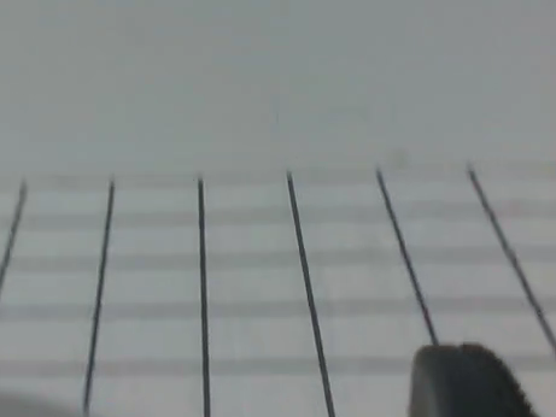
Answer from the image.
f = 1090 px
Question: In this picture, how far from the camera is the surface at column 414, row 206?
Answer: About 22.2 inches.

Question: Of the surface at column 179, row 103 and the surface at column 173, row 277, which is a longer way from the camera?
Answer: The surface at column 179, row 103.

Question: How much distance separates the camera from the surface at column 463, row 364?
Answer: About 4.2 inches.

